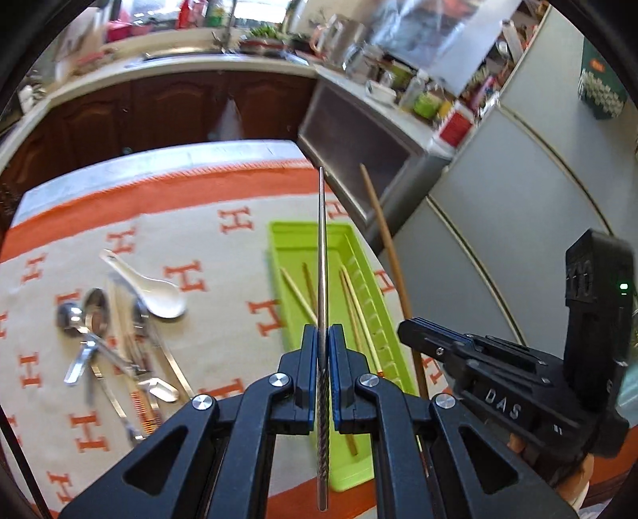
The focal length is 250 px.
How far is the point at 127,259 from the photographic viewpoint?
0.796ft

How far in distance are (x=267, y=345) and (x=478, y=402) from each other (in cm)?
21.5

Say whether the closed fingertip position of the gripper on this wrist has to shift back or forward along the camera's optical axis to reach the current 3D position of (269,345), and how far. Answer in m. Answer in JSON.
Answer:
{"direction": "forward", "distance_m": 0.123}

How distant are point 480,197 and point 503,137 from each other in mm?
160

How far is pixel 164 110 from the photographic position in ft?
2.050

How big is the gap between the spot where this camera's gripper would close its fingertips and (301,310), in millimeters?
157

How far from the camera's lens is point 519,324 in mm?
429

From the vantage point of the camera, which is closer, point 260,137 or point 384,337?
point 384,337

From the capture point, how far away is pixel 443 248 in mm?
586

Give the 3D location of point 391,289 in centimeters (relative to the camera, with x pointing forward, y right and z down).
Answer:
(35.4, 11.0, 2.8)

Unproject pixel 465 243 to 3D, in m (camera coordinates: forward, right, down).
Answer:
(0.530, 0.368, -0.069)

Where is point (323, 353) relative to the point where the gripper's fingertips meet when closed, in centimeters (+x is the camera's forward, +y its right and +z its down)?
(-2.4, 0.3, 0.2)

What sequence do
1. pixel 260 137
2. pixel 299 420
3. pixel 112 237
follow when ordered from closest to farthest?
pixel 299 420 < pixel 112 237 < pixel 260 137

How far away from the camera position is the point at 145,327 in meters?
0.212

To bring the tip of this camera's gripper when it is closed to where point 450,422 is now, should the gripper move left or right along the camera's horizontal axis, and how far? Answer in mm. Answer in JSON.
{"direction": "right", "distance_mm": 40}

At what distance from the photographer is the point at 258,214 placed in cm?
35.3

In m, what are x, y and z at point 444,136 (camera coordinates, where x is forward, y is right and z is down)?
(0.568, 0.371, -0.391)

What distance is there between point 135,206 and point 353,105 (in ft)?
2.400

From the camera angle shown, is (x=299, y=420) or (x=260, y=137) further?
(x=260, y=137)

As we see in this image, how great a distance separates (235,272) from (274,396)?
9.26 inches

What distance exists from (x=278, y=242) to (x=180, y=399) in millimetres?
221

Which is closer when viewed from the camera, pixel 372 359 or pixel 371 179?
pixel 372 359

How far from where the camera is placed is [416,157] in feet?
1.846

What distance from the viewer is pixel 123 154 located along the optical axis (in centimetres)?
65.6

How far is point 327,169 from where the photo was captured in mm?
866

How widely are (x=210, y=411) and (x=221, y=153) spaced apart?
0.475 metres

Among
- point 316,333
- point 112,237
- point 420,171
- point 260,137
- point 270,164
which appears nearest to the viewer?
point 316,333
